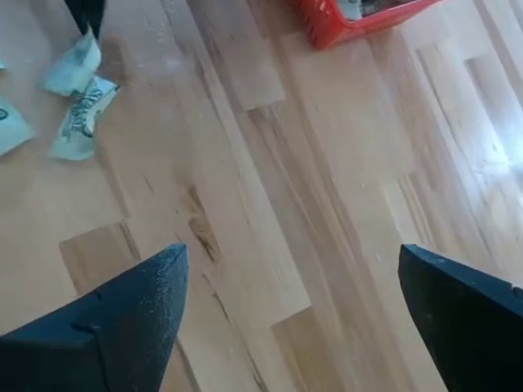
Check the distance from my fingertips to the red basket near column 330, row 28.
Options: 149 centimetres | 75 centimetres | 19 centimetres | 38 centimetres
=> 19 centimetres
